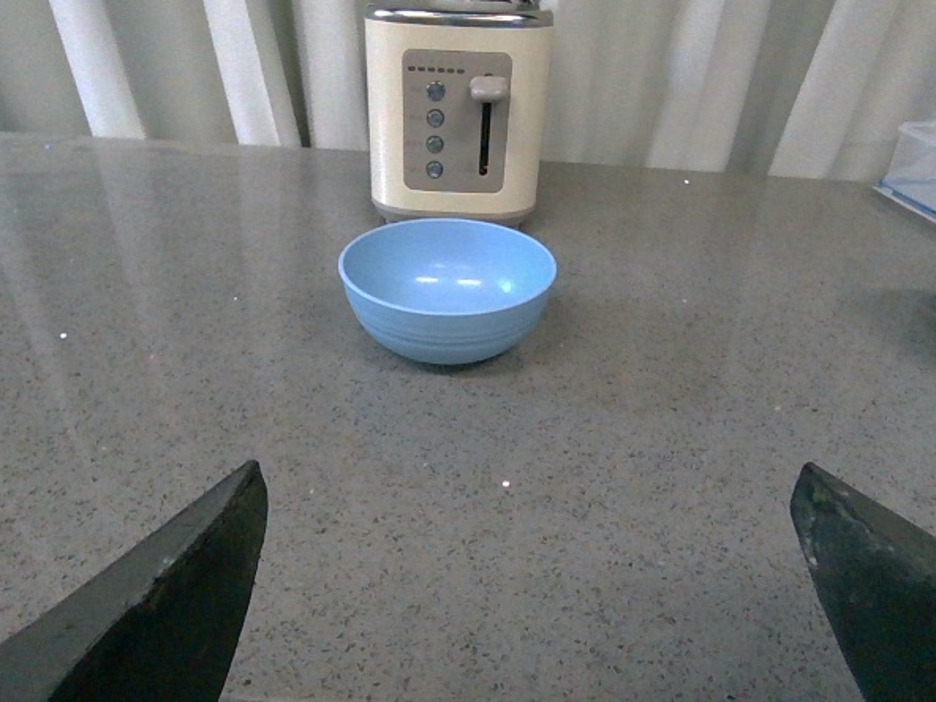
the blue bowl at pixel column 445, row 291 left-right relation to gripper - left
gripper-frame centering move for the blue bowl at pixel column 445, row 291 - left: 0.022 meters; down: 0.121 meters
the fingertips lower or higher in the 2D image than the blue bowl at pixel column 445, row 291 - lower
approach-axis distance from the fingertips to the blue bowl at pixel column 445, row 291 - 0.340 meters
